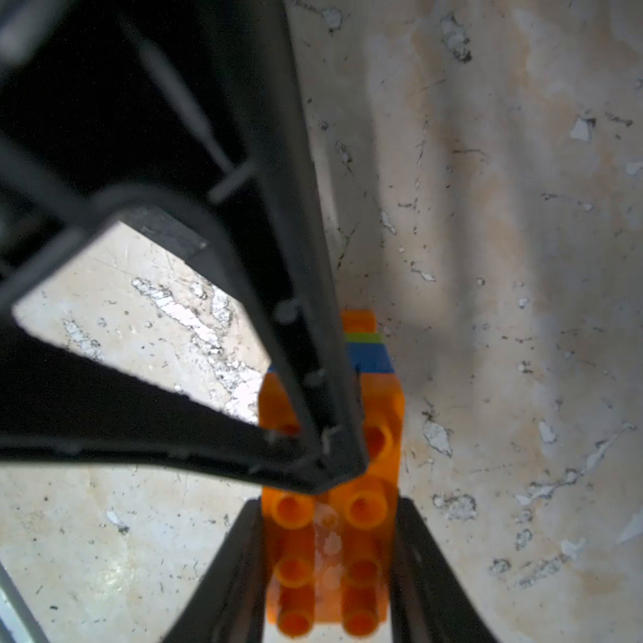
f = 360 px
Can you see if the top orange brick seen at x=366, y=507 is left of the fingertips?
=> no
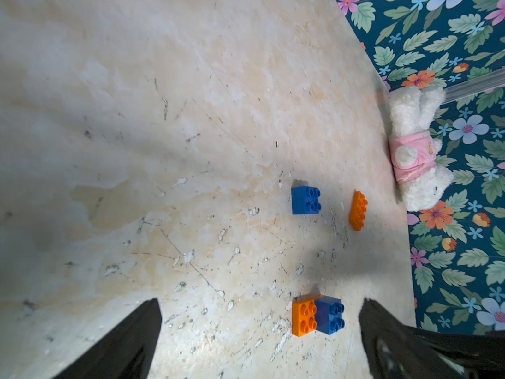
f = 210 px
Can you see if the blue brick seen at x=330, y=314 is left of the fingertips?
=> no
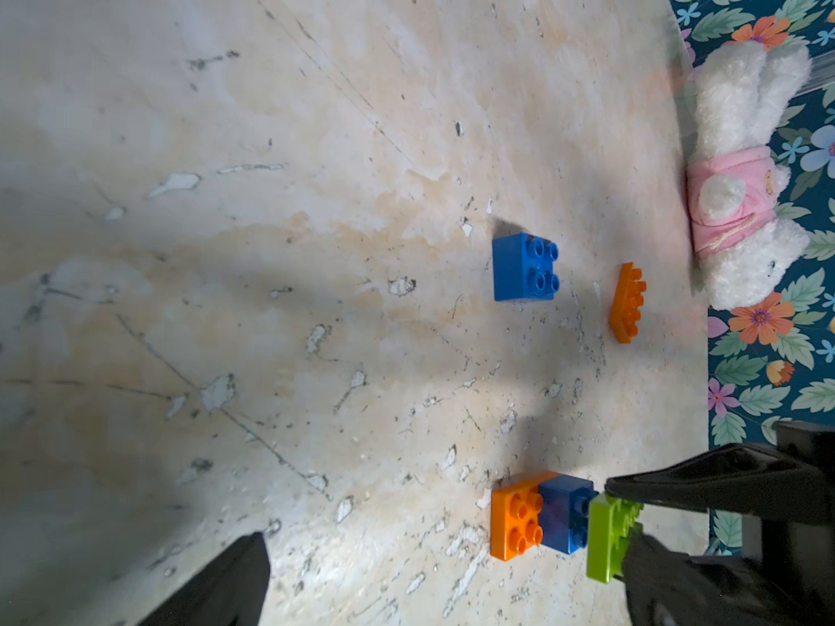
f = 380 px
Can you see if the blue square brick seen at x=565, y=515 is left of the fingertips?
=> no
